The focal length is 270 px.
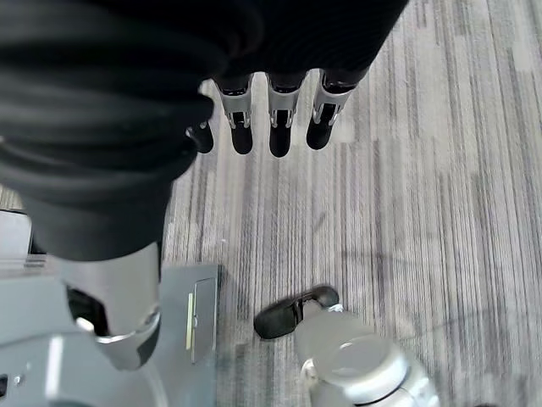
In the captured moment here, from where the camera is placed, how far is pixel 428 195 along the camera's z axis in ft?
1.835

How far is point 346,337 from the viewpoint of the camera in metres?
0.265

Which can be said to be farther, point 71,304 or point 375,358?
point 375,358

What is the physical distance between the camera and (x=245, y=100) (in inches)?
5.77

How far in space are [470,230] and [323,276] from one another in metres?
0.310

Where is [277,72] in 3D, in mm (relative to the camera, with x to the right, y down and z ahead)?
(6, -42, 79)

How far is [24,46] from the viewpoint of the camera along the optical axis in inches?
1.40

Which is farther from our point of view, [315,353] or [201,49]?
[315,353]

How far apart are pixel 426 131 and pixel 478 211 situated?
19.6 cm

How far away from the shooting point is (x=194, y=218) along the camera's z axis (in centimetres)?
60.5

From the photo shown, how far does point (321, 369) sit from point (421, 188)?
0.475 metres

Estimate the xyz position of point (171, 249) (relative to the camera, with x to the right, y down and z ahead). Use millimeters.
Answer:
(-195, 77, 603)

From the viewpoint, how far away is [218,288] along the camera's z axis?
0.570m

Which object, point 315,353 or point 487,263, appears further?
point 487,263

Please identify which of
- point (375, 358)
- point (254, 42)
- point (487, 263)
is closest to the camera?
point (254, 42)

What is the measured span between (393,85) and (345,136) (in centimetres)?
16.4

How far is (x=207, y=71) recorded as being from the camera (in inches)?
2.10

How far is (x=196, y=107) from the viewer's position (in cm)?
5.5

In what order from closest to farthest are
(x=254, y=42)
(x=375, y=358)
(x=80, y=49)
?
1. (x=80, y=49)
2. (x=254, y=42)
3. (x=375, y=358)

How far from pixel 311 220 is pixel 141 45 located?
544 millimetres

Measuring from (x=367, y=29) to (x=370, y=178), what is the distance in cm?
55.4

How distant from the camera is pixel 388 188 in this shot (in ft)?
1.864

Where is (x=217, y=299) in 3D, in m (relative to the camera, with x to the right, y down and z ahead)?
(-0.086, 0.178, 0.565)
